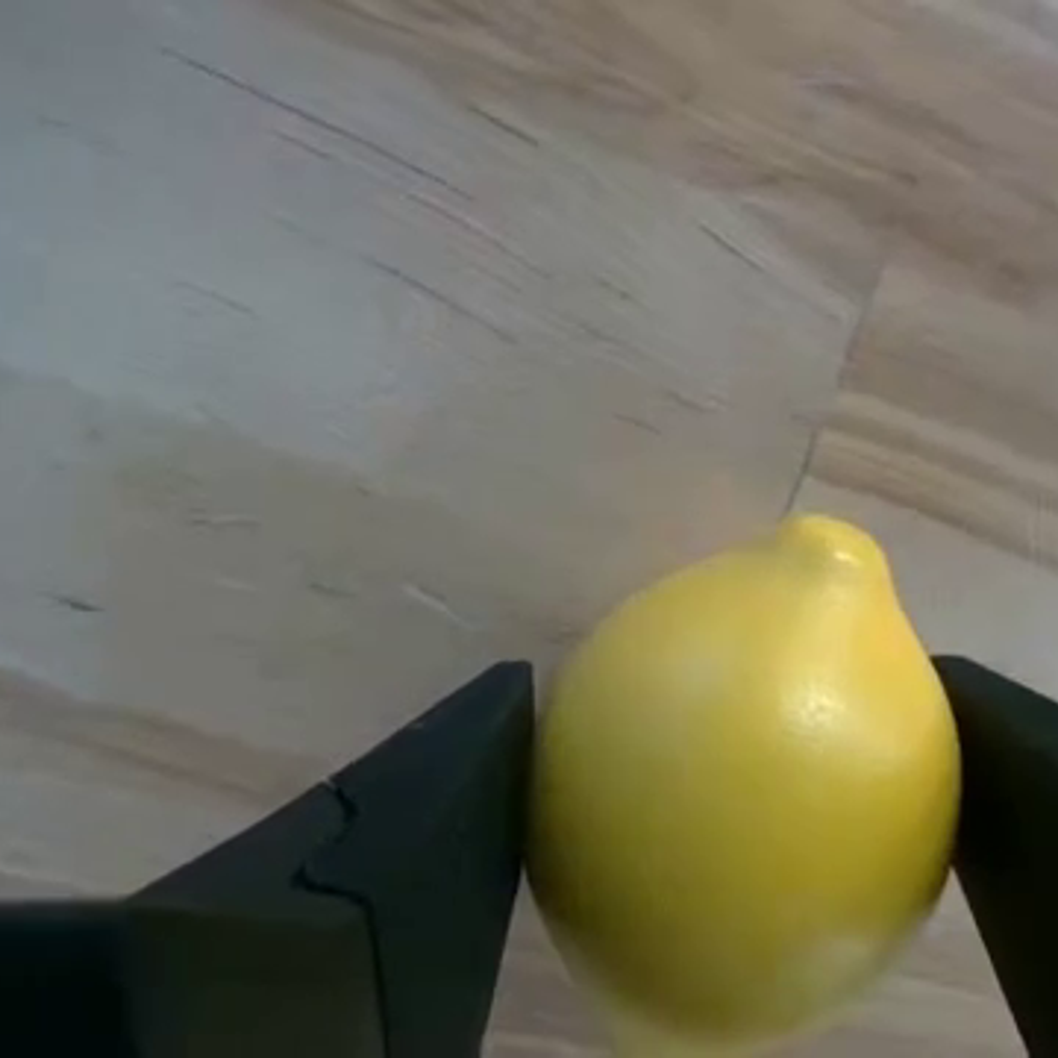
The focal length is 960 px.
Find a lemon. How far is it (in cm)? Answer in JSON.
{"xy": [747, 753], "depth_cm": 8.4}
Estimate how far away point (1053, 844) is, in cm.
7.8
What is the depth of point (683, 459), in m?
0.116
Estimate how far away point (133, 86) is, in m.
0.098
